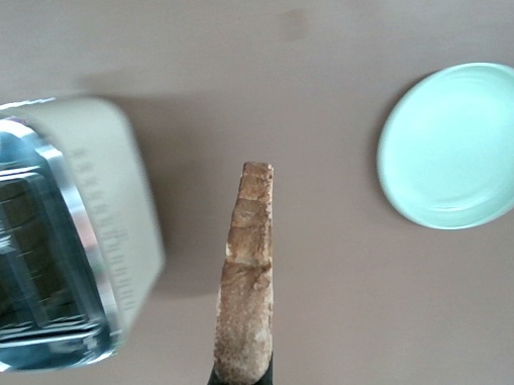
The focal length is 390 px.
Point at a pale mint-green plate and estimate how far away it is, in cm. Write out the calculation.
Pixel: (465, 145)
Endpoints: (465, 65), (465, 227)
Size in pixels = 227 - 65 = 162 px
Real size ~ 19.8 cm
Depth = focal length * real size / size in pixels = 390 * 19.8 / 162 = 47.7 cm
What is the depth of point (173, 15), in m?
0.43
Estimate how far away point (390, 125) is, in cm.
45.8
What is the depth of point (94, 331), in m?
0.37
